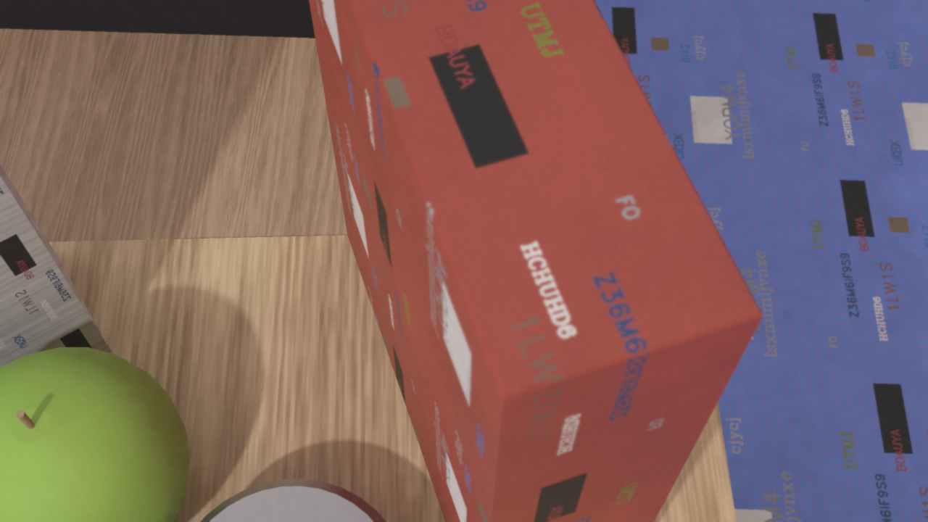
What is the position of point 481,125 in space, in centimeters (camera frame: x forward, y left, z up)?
(25.0, -0.4, 3.1)

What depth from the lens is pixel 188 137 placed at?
1.686ft

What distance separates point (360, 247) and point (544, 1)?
0.188m

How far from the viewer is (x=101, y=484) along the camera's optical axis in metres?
0.358

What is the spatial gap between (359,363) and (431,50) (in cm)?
21.8

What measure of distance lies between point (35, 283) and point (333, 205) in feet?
0.470

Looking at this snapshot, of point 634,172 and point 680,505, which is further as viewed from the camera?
point 680,505

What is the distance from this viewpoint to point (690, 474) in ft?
1.421

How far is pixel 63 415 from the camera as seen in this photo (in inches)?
14.25

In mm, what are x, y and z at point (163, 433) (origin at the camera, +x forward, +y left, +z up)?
(380, 103, -59)

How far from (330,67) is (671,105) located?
105.6cm

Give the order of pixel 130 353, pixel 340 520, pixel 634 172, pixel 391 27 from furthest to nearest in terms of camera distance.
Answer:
pixel 130 353, pixel 340 520, pixel 391 27, pixel 634 172

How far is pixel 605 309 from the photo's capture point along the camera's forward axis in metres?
0.227

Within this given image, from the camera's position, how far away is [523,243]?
0.235 metres

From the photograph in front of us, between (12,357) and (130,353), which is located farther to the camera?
(130,353)

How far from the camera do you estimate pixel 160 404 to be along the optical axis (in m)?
0.386

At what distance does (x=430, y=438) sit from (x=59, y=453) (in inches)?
4.81

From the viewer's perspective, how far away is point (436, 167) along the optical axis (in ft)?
0.801

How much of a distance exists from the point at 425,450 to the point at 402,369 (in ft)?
0.104

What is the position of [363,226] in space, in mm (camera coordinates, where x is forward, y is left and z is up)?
(400, 36, 12)

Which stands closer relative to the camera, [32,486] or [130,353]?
[32,486]

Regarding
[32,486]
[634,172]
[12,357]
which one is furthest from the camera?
[12,357]

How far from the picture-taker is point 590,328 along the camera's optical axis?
22.5 cm
